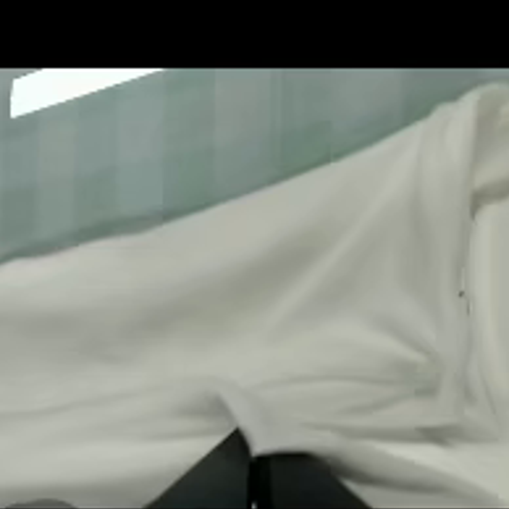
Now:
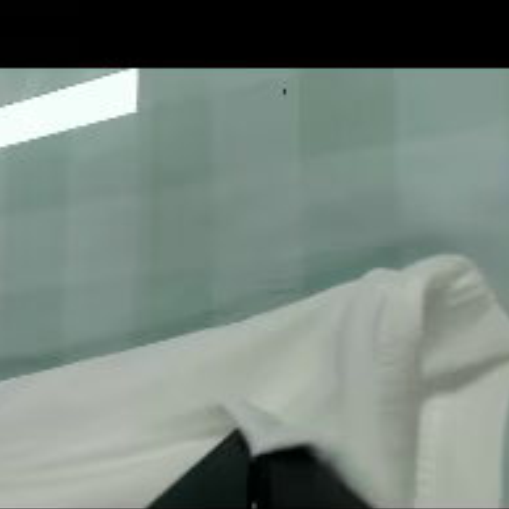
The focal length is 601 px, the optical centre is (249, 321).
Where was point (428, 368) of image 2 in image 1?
[482, 187]
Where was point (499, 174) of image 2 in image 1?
out of view
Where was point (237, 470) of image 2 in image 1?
on the gripper
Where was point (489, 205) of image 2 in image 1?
out of view
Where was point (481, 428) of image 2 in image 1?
out of view
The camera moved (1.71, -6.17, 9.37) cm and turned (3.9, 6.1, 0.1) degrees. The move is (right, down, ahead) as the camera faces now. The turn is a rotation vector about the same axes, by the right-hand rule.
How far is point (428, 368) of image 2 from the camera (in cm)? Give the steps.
In image 1: (482, 187)
Lens distortion: small
Without the rotation = (482, 187) rotated by (-3.9, -6.1, -0.1) degrees = (408, 233)
Parallax in y = 233 - 368 = -135 px
Pixels from centre = 233 - 321 = -88 px
Depth = (focal length × move down - pixels from centre × move ahead) / parallax = (601 × (-6.17) - (-88) × 9.37) / (-135) = (-3708.17 - (-824.56)) / (-135) = -2883.61 / (-135) = 21.4 cm
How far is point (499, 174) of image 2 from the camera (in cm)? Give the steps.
In image 1: out of view, so can't triangulate
Estimated depth ≈ 21.7 cm
